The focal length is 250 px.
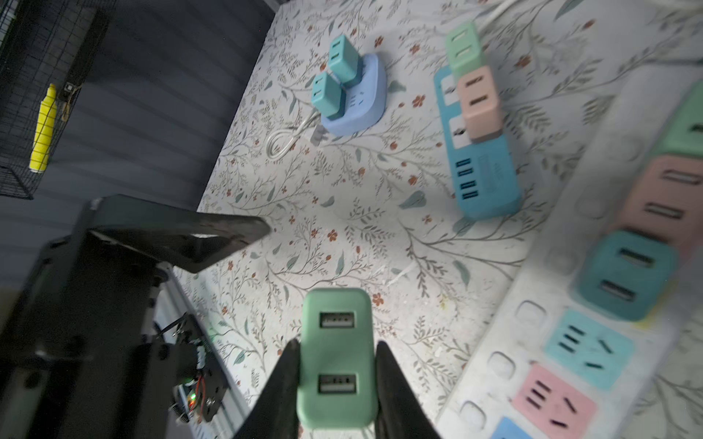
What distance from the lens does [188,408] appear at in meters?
0.444

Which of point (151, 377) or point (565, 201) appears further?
point (565, 201)

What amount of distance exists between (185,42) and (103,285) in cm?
64.1

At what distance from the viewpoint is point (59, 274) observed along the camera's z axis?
10.6 cm

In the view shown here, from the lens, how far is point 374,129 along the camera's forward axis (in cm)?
34.8

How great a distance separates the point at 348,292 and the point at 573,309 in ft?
0.581

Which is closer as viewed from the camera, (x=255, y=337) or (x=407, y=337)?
(x=407, y=337)

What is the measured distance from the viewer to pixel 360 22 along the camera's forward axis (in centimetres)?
42.3

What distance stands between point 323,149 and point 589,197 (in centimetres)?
32.0

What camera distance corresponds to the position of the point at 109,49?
48.2cm

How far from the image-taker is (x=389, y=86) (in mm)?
351

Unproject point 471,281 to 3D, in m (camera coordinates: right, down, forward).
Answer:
(0.126, 0.060, 0.233)

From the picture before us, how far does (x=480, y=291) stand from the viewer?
0.743 feet

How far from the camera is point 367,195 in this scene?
1.080 feet

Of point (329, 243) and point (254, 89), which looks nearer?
point (329, 243)

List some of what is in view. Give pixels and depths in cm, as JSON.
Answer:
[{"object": "blue power strip", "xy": [491, 190], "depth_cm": 21.4}]

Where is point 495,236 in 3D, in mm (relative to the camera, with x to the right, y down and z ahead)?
(147, 20, 229)

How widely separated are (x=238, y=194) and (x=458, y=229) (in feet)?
1.464
